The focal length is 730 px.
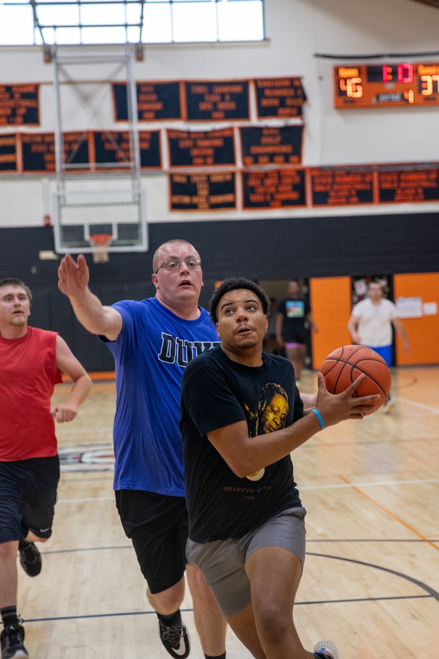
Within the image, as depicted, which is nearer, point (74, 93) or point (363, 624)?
point (363, 624)

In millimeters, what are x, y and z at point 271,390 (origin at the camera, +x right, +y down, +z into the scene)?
(175, 205, 2435)

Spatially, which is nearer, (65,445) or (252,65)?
(65,445)

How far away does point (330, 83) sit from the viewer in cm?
1700

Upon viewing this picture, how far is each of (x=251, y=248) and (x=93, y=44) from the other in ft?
18.7

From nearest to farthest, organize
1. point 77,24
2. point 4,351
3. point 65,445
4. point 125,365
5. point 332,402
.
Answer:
point 332,402 → point 125,365 → point 4,351 → point 65,445 → point 77,24

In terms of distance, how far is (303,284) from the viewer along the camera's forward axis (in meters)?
17.5

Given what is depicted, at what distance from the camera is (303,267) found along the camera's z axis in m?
17.3

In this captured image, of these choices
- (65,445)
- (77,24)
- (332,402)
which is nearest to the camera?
(332,402)

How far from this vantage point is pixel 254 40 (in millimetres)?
16907

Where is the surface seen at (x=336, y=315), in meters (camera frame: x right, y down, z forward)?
(2.79, -0.34, 17.37)

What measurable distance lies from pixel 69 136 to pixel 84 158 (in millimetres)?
581

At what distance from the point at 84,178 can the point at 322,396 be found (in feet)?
49.4

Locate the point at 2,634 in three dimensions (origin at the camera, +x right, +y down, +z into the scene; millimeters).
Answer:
(-1004, 1408, 3348)

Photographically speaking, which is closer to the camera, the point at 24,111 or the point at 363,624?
the point at 363,624

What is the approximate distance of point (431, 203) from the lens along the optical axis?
57.1ft

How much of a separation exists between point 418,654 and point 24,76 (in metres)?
15.9

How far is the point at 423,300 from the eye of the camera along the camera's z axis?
17.5m

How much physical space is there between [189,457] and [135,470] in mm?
681

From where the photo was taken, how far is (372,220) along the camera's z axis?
56.8 feet

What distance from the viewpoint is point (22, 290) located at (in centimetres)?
386

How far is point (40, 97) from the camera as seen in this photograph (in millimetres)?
16483

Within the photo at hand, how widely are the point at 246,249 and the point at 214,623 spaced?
14575 mm
